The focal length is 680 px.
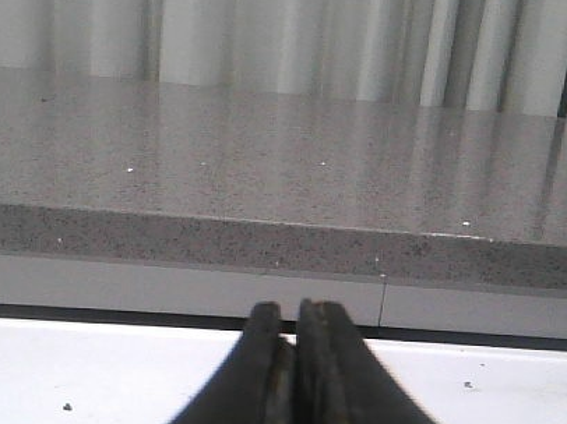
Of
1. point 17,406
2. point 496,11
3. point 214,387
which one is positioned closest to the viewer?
point 214,387

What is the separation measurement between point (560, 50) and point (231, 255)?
0.831 meters

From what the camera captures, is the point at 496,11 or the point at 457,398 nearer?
the point at 457,398

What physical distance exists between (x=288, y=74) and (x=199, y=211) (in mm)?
642

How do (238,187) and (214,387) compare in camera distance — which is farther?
(238,187)

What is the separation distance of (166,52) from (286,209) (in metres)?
0.647

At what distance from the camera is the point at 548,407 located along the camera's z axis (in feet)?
1.615

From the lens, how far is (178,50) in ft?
3.652

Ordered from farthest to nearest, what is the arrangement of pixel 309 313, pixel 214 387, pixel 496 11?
pixel 496 11 > pixel 309 313 > pixel 214 387

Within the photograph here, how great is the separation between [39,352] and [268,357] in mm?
452

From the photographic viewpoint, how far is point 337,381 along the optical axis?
0.297 feet

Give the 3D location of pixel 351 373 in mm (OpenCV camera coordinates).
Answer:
(9, 22, 93)

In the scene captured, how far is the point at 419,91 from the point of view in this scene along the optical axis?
45.60 inches

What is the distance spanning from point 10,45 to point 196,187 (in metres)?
0.663

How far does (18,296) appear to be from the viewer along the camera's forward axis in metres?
0.554

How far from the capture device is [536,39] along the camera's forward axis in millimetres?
1130

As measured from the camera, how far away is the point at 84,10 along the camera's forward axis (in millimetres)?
1095

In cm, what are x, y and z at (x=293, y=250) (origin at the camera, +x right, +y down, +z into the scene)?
(0.8, 3.0, 53.7)

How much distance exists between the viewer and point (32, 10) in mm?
1092

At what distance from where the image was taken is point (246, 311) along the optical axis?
0.561m

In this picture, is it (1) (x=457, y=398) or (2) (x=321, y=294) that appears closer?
(1) (x=457, y=398)

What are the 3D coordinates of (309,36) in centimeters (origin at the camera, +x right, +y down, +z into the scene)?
(4.3, -28.9, 112.4)

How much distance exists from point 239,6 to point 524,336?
29.86 inches
